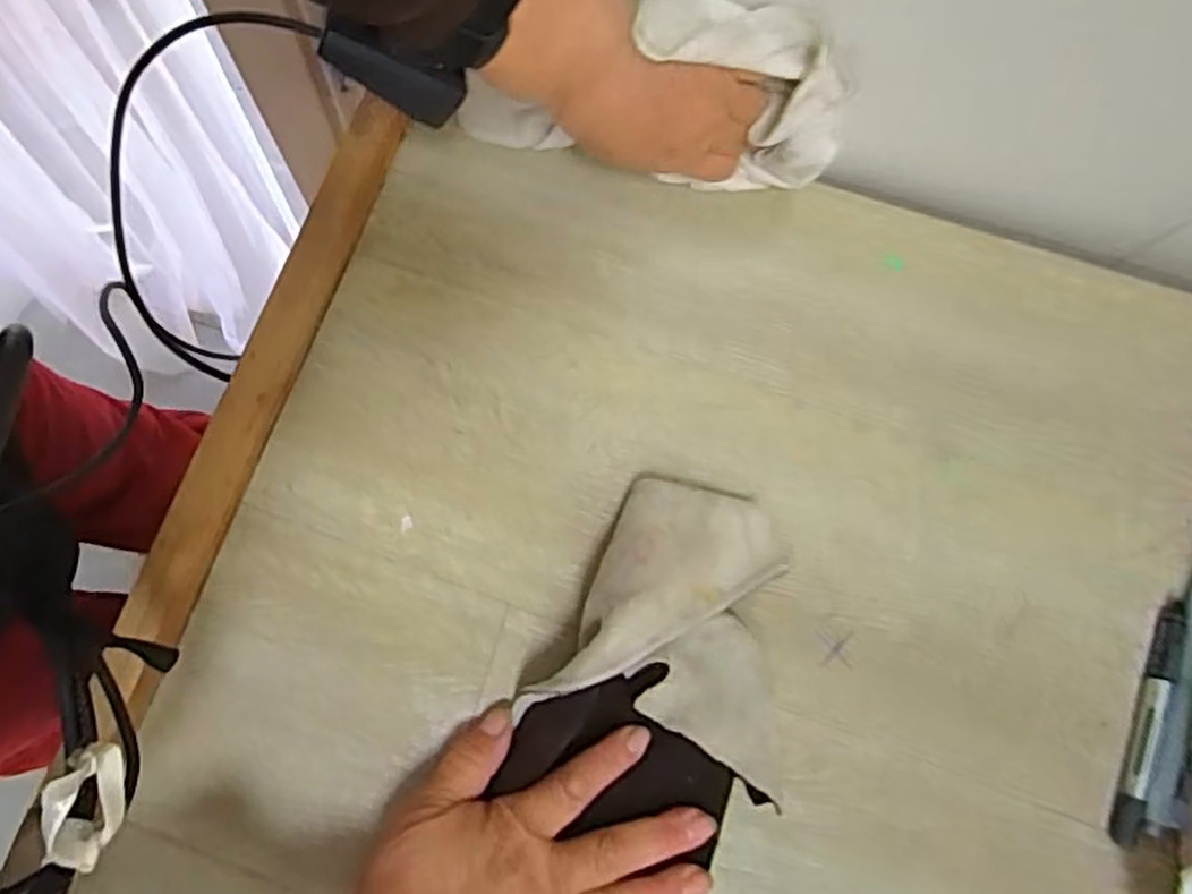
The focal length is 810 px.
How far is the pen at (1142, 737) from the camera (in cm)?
38.6
